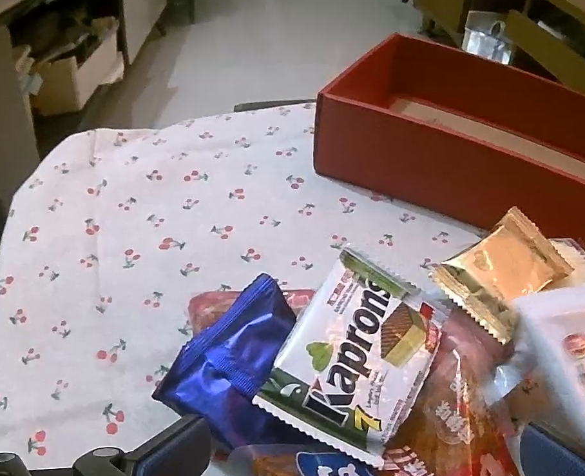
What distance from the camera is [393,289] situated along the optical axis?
0.21 m

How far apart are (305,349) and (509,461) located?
106mm

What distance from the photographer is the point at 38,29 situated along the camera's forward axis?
0.75 m

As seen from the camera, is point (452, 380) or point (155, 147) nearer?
point (452, 380)

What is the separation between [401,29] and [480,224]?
1526mm

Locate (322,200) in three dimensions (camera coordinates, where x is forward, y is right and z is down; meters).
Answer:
(0.351, 0.021, -0.027)

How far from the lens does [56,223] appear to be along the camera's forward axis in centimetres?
31.7

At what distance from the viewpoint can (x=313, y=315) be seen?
0.646 ft

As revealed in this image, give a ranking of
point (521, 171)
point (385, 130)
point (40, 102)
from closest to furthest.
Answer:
1. point (521, 171)
2. point (385, 130)
3. point (40, 102)

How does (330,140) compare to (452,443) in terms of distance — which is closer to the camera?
(452,443)

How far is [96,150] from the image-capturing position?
0.39 metres

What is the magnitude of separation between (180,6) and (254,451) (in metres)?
1.79

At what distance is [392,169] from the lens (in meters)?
0.34

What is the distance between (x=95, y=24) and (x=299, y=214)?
2.645ft

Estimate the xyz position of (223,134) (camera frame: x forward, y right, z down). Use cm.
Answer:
(41.3, -6.1, -9.1)

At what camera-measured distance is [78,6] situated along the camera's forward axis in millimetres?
869

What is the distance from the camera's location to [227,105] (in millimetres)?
1097

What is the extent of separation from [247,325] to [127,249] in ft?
0.46

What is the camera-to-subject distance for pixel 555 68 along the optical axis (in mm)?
674

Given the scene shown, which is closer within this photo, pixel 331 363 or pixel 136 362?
pixel 331 363

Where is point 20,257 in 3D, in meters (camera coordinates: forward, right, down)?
(0.292, -0.187, 0.006)

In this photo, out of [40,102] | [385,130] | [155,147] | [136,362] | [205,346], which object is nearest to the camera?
[205,346]

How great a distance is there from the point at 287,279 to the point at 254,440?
126mm
